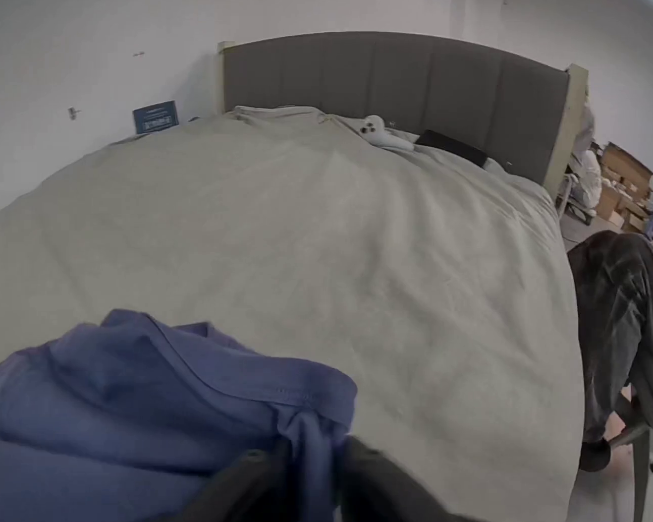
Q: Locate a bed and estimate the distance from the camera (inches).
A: 300,264, 9.4 in
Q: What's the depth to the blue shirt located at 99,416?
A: Roughly 3.9 in
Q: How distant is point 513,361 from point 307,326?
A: Roughly 6.0 in
